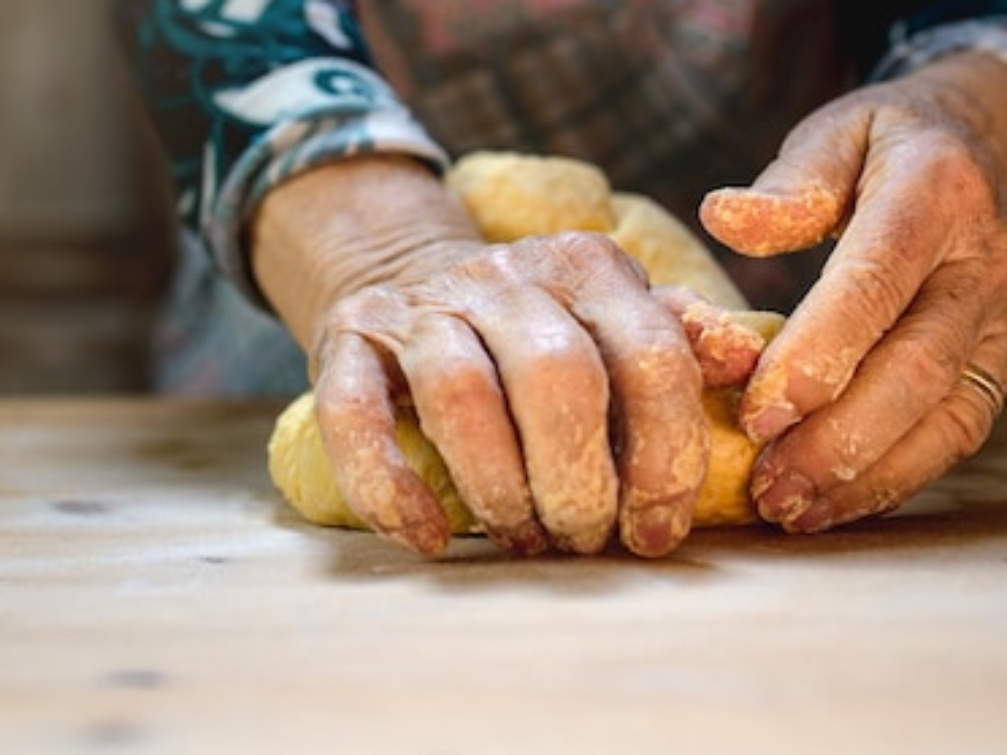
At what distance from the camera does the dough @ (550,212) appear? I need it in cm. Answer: 76.6 cm
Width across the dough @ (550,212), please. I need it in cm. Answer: 14.1 cm
